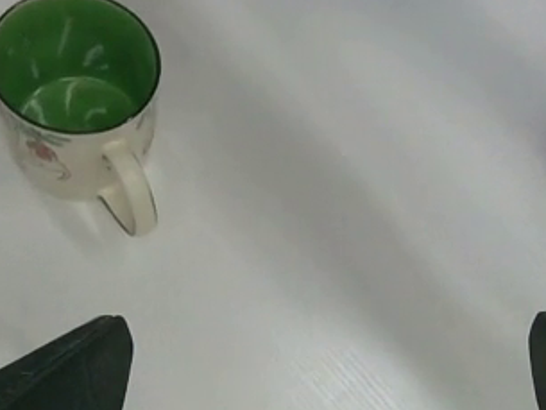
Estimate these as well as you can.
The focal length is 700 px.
- Tell me if the green-inside mug at <72, 81> is beyond 50 inches from the camera.
= no
- Quick check: how far is the spot at pixel <106, 145> from the spot at pixel <244, 351>? Use inches.
= 6.9
- Which one is less deep in the scene, the spot at pixel <244, 351> or the spot at pixel <330, 4>?
= spot at pixel <244, 351>
- camera to the spot at pixel <280, 145> distance pls
Use inches.
= 22.5
- What's the z-distance of the spot at pixel <101, 298> from the camera? Use inches.
= 19.6
- Tell me the distance from the camera to the spot at pixel <251, 371>. Use inches.
= 19.7
